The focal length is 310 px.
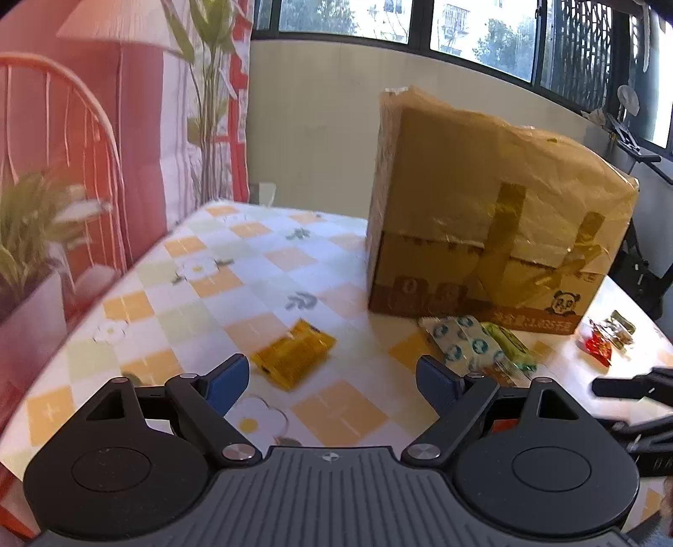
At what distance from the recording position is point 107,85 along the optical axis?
0.255 meters

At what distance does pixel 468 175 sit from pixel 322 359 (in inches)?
8.20

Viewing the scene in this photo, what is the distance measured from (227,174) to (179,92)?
28.9cm

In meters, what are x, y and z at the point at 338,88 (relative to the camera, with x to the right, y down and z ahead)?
(0.038, -0.901, 1.230)

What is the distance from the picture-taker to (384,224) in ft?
0.920

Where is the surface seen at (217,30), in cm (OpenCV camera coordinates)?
(-23.2, -52.4, 45.3)

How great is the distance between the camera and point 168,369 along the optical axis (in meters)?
0.241

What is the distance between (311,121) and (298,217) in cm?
100.2

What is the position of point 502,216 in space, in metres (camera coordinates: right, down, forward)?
(0.160, -0.065, 0.257)

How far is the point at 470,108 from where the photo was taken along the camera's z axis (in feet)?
4.155

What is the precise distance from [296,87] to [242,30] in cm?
73.1

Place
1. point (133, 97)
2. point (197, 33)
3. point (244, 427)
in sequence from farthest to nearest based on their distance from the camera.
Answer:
point (197, 33) → point (133, 97) → point (244, 427)

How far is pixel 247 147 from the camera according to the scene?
1.369m

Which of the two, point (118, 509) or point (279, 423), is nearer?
point (118, 509)

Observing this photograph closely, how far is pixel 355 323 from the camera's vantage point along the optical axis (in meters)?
0.322

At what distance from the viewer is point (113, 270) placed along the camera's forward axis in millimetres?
368

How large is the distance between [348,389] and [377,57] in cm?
145.7

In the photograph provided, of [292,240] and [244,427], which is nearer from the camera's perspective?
[244,427]

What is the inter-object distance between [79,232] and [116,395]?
0.330 meters

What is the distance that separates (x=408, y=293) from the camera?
31.6 centimetres

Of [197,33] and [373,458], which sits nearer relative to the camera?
[373,458]

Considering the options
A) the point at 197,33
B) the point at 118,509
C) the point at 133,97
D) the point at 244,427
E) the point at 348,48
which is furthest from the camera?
the point at 348,48

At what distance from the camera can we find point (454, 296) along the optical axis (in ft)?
1.024
